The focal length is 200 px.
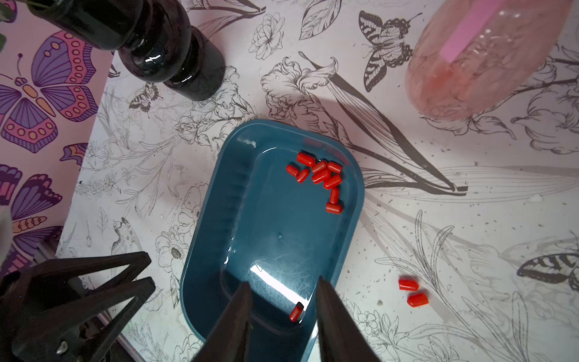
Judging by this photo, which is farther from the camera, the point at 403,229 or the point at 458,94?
the point at 403,229

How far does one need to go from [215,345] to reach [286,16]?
351mm

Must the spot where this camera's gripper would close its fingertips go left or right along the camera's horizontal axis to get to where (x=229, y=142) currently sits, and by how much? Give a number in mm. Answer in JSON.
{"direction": "left", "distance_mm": 65}

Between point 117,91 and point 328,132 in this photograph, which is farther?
point 117,91

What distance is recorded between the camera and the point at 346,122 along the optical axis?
25.3 cm

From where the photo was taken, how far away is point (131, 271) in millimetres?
199

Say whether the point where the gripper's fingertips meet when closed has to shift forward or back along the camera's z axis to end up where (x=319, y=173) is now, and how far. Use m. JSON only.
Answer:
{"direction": "forward", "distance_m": 0.155}

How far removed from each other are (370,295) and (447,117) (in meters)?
0.195

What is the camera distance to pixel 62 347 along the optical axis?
0.142 meters

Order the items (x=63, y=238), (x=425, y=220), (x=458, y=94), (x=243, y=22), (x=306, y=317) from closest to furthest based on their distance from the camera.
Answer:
(x=458, y=94)
(x=425, y=220)
(x=306, y=317)
(x=243, y=22)
(x=63, y=238)

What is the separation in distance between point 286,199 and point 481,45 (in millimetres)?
217

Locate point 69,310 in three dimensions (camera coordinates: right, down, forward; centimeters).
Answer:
(-15.3, 8.8, 14.5)

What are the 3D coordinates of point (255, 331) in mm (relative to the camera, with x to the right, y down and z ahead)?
(-36, 179, 254)

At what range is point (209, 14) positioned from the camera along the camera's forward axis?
0.347 meters

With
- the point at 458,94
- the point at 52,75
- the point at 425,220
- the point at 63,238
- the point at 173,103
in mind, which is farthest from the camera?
the point at 63,238

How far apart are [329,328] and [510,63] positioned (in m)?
0.198

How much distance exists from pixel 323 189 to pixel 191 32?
0.878ft

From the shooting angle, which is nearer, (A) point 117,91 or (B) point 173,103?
(B) point 173,103

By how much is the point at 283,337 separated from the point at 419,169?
248 millimetres

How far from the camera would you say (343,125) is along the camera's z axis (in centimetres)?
25.5

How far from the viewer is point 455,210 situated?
0.208 m

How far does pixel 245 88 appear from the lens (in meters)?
0.312

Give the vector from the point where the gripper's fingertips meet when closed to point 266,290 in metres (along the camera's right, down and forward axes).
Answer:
(-0.025, 0.091, 0.180)

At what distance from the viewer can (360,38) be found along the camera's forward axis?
0.254 meters

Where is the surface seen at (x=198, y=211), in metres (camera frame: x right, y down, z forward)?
(-0.137, 0.051, 0.328)

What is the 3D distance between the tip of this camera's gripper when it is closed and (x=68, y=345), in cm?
17.3

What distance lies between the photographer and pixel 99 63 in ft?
1.553
